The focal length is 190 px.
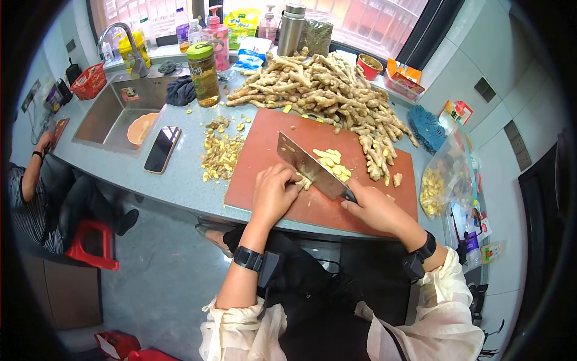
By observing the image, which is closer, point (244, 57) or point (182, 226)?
point (244, 57)

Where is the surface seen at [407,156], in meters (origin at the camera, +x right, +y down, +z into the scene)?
(0.405, -0.069, 0.534)

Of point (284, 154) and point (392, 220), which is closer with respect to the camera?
point (392, 220)

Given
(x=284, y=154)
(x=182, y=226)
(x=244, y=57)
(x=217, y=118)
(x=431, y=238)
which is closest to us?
(x=431, y=238)

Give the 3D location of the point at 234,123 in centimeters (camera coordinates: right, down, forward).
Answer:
(-15.6, -14.9, 49.2)

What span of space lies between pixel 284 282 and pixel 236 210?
0.261 meters

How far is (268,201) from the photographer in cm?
34.9

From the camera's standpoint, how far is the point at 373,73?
0.607 meters

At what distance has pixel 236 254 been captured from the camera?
31.5 cm

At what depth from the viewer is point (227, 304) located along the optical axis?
26.4 centimetres

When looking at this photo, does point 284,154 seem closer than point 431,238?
No

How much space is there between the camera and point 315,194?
1.403 ft

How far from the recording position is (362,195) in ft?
1.027

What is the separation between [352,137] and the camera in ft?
1.717

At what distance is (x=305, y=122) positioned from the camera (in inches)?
20.51

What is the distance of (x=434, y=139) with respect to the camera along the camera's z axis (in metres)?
0.653

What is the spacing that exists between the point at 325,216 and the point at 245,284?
0.230 metres

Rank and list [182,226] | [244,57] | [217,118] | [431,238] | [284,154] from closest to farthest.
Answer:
[431,238], [284,154], [217,118], [244,57], [182,226]

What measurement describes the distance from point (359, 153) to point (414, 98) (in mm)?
506

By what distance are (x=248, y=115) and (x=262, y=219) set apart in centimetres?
32.5

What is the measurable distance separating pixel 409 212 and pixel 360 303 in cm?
29.7

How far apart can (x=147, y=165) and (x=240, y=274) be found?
0.373 meters

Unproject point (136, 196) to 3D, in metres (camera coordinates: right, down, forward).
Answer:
(-1.117, 0.150, 0.998)
